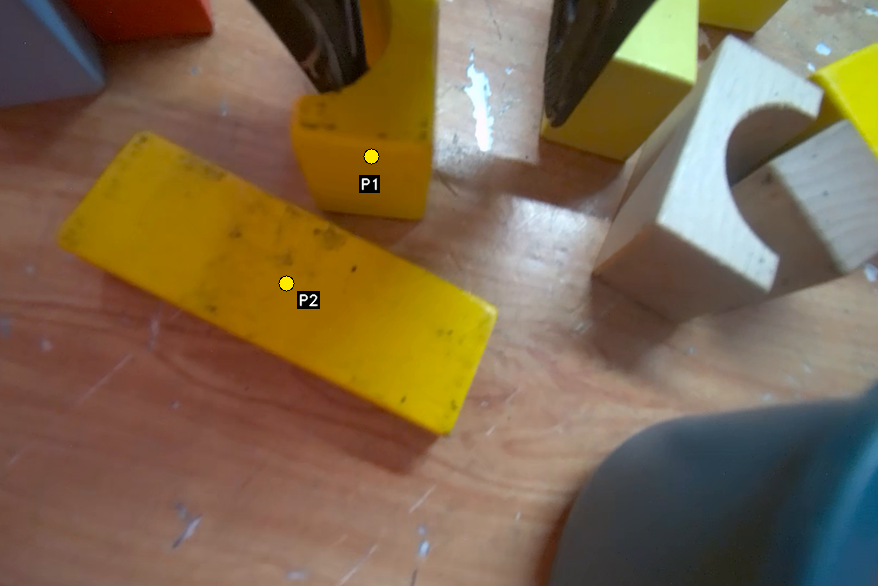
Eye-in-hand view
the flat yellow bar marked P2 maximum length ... 8.9 centimeters.
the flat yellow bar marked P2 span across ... 2.9 centimeters.
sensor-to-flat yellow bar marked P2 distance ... 7.8 centimeters.
